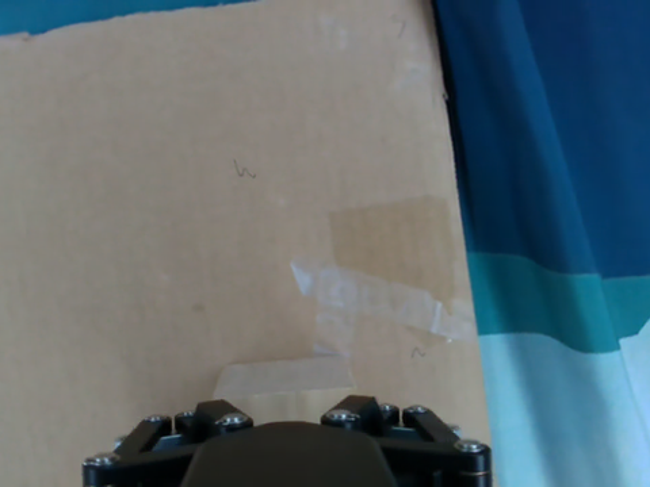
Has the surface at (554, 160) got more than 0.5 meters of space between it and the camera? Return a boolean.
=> false
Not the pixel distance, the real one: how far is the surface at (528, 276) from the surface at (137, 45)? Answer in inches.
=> 8.8
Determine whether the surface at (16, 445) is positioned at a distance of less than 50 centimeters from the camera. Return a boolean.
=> true
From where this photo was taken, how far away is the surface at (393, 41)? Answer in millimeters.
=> 306
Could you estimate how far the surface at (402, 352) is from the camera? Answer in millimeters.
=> 310
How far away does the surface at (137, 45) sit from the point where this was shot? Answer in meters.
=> 0.299
